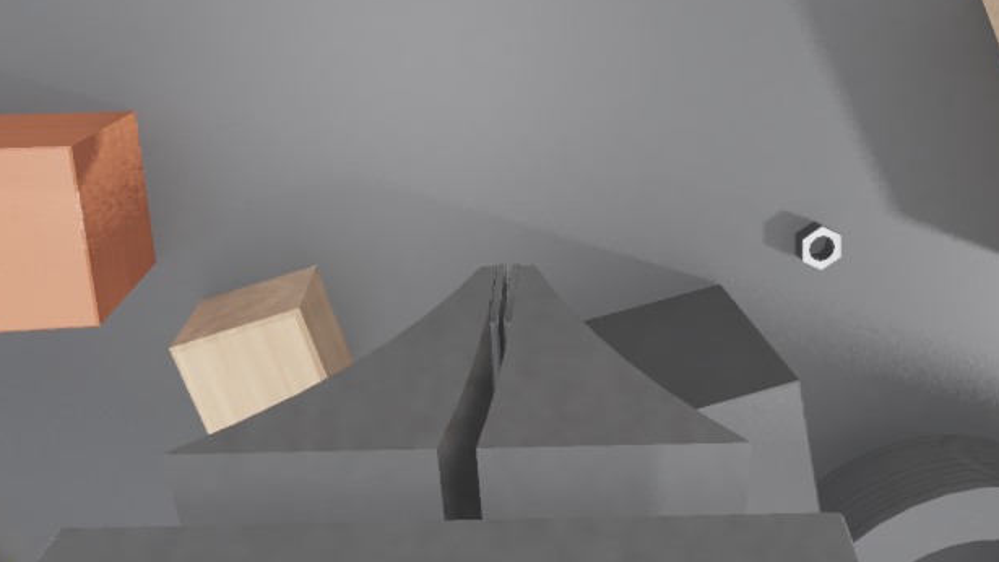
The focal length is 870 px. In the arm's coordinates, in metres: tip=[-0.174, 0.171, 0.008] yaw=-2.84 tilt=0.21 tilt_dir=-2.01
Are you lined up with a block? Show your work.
Block: pixel (17, 223)
Where the gripper would land: (489, 195)
Gap right in the image ~ -0.085 m
Gap up in the image ~ 0.011 m, ignoring height (the point only appears below the landing spot because of the viewpoint)
Image right, in the arm's axes = (cos(yaw), sin(yaw)) = (cos(-2.84), sin(-2.84)) = (-0.955, -0.297)
Image up, in the arm's axes = (-sin(yaw), cos(yaw)) = (0.297, -0.955)
Move = gap right * image right + gap up * image up = -0.085 * (-0.955, -0.297) + 0.011 * (0.297, -0.955) = (0.084, 0.015) m
Goal = tip + move = (-0.174, 0.171) + (0.084, 0.015) = (-0.090, 0.186) m
Length of the move = sqrt(0.084**2 + 0.015**2) = 0.085 m
Lined up (within 0.02 m)? 0.085 >= 0.02, so no
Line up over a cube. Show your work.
Cube: pixel (259, 346)
Where the gripper would land: (489, 195)
Gap right in the image ~ -0.048 m
Gap up in the image ~ -0.021 m
Image right, in the arm's axes = (cos(yaw), sin(yaw)) = (cos(-2.84), sin(-2.84)) = (-0.955, -0.297)
Image up, in the arm's axes = (-sin(yaw), cos(yaw)) = (0.297, -0.955)
Move = gap right * image right + gap up * image up = -0.048 * (-0.955, -0.297) + (-0.021) * (0.297, -0.955) = (0.040, 0.034) m
Goal = tip + move = (-0.174, 0.171) + (0.040, 0.034) = (-0.134, 0.205) m
Length of the move = sqrt(0.040**2 + 0.034**2) = 0.052 m
Lined up already (within 0.02 m)? 0.052 >= 0.02, so no
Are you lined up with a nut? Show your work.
Nut: pixel (826, 252)
Where the gripper would land: (489, 195)
Gap right in the image ~ 0.082 m
Gap up in the image ~ -0.019 m
Image right, in the arm's axes = (cos(yaw), sin(yaw)) = (cos(-2.84), sin(-2.84)) = (-0.955, -0.297)
Image up, in the arm's axes = (-sin(yaw), cos(yaw)) = (0.297, -0.955)
Move = gap right * image right + gap up * image up = 0.082 * (-0.955, -0.297) + (-0.019) * (0.297, -0.955) = (-0.084, -0.006) m
Goal = tip + move = (-0.174, 0.171) + (-0.084, -0.006) = (-0.258, 0.165) m
Length of the move = sqrt((-0.084)**2 + (-0.006)**2) = 0.084 m
Lined up (within 0.02 m)? 0.084 >= 0.02, so no
